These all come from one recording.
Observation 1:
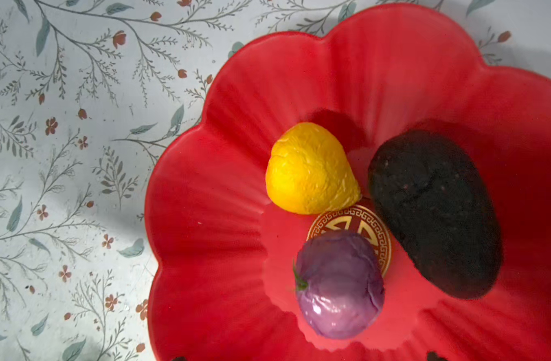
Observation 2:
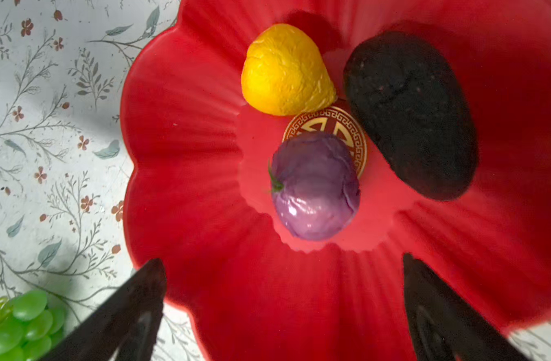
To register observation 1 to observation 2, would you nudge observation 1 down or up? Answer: Up
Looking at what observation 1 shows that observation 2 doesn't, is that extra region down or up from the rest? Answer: Up
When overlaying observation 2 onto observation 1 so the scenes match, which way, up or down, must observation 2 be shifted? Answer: Down
